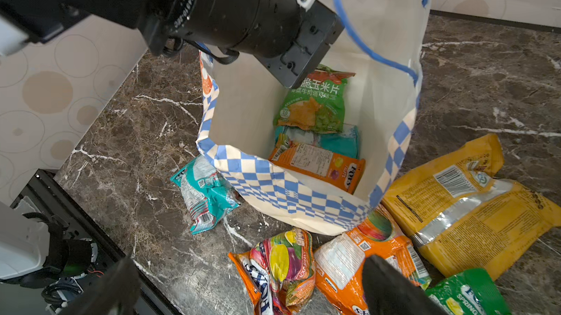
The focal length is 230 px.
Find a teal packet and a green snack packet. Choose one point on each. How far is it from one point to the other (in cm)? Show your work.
Teal packet: pixel (340, 143), depth ≈ 41.4 cm
Green snack packet: pixel (312, 107), depth ≈ 44.4 cm
Difference in the image plane ≈ 7.6 cm
Depth difference = 44.4 - 41.4 = 3.0 cm
Total distance = √(difference in the image plane² + depth difference²) = √(7.6² + 3.0²) = 8.2 cm
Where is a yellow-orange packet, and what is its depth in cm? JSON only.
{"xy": [472, 220], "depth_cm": 31.2}
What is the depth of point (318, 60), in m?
0.203
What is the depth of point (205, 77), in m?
0.239
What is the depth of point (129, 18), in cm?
10.7
